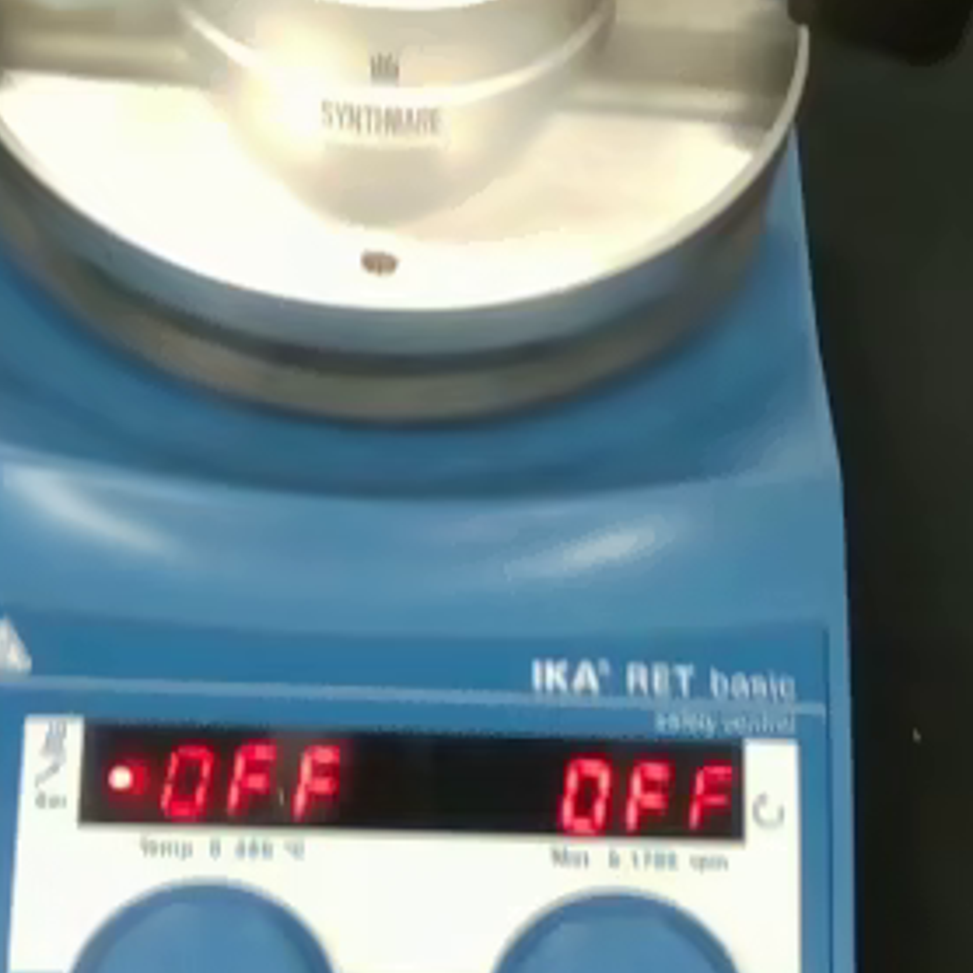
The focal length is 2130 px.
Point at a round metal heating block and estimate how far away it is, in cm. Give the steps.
Location: (418, 173)
Edge pixels: (11, 249), (805, 50)
Size in pixels = √((805 − 11)² + (249 − 50)²) = 819 px
Real size ≈ 13.5 cm
Distance from the camera = focal length × real size ÷ size in pixels = 2130 × 13.5 ÷ 819 = 35.1 cm
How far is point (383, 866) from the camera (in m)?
0.33
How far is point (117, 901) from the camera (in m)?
0.32
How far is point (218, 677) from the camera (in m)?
0.33
